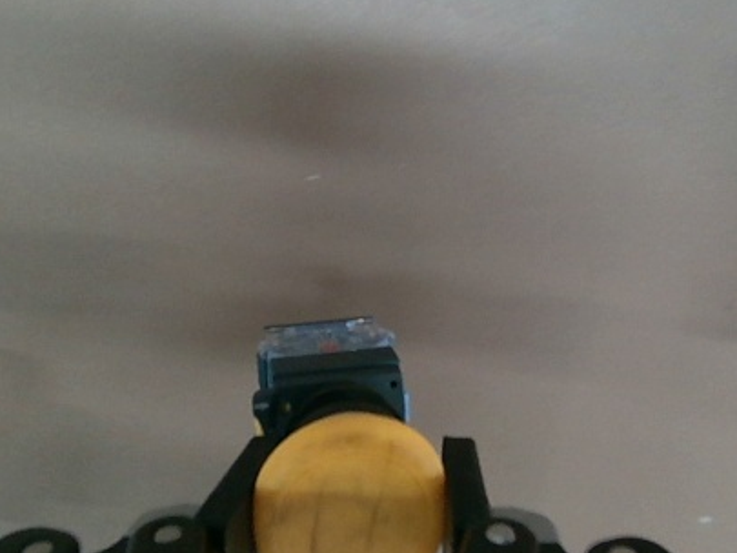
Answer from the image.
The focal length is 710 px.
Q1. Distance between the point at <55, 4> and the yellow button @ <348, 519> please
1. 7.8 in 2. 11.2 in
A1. 1. 7.8 in

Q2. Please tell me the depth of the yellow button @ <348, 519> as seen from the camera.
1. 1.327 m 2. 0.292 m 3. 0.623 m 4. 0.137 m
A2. 4. 0.137 m

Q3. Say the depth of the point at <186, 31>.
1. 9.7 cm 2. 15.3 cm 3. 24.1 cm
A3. 3. 24.1 cm

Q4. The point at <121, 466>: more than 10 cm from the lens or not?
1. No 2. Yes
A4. 2. Yes

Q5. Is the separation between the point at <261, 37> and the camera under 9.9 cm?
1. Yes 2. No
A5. 2. No

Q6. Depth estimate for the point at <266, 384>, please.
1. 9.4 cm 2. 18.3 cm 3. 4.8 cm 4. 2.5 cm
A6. 2. 18.3 cm

